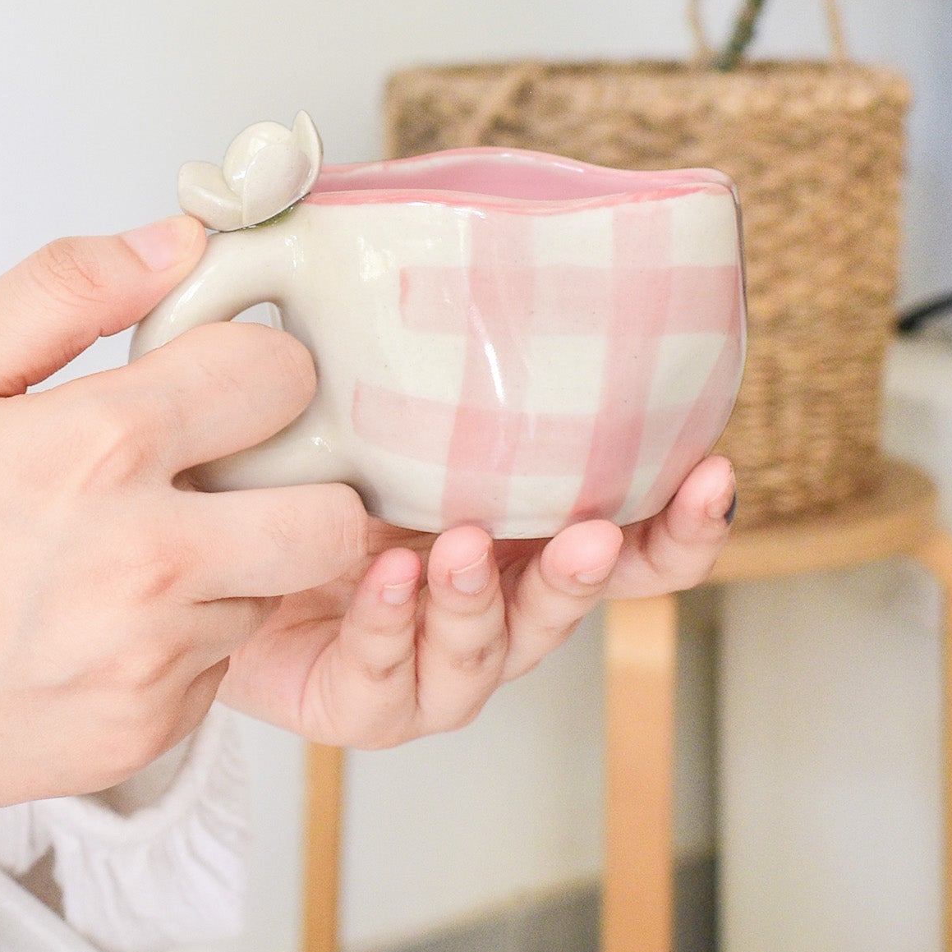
1. What's the depth of the ceramic mug @ (488,338) in this frame?
45.1cm.
2. Tell me the actual length of the ceramic mug @ (488,338).
14.4cm.
